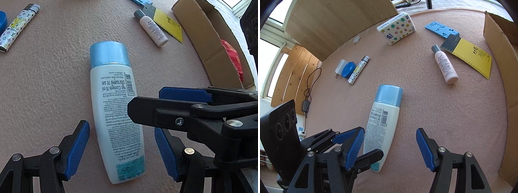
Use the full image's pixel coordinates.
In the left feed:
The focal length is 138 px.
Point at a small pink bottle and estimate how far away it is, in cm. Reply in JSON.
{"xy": [152, 29], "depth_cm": 19.4}
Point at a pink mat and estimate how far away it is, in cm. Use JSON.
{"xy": [20, 91], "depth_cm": 11.3}
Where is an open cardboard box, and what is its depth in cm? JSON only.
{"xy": [211, 41], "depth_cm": 20.8}
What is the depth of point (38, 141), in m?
0.10
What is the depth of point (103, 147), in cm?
11.2
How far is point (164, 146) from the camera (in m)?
0.09
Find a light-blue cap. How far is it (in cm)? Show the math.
Pixel: (109, 53)
Opposite edges: (89, 55), (127, 53)
Size in the image = √((127 − 89)² + (55 − 53)²) = 38 px
Real size ≈ 3.9 cm
Distance = focal length × real size ÷ size in the image = 138 × 3.9 ÷ 38 = 14.2 cm
